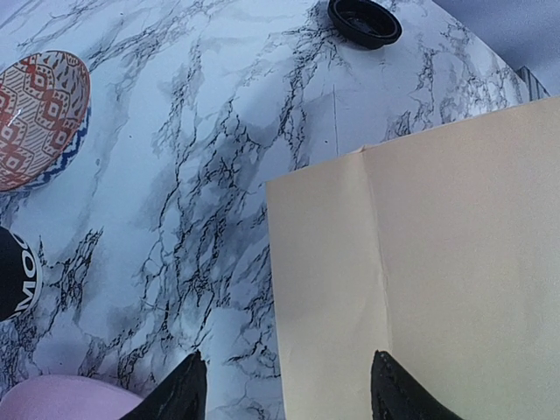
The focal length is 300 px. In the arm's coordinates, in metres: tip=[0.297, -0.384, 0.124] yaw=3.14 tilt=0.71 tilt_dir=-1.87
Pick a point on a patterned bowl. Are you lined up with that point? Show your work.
Patterned bowl: pixel (45, 111)
Spot straight below the gripper: (250, 329)
Error right in the picture ≈ -0.185 m
Error up in the picture ≈ 0.165 m
Picture right, in the arm's axes = (cos(yaw), sin(yaw)) = (cos(3.14), sin(3.14)) = (-1.000, 0.002)
Picture up, in the arm's axes = (-sin(yaw), cos(yaw)) = (-0.002, -1.000)
Move = error right × picture right + error up × picture up = -0.185 × (-1.000, 0.002) + 0.165 × (-0.002, -1.000) = (0.185, -0.165) m
New position = tip + move = (0.297, -0.384) + (0.185, -0.165) = (0.482, -0.549) m
Length of the move = √(0.185² + (-0.165)²) = 0.248 m
Lined up (within 0.02 m)? 0.248 ≥ 0.02, so no
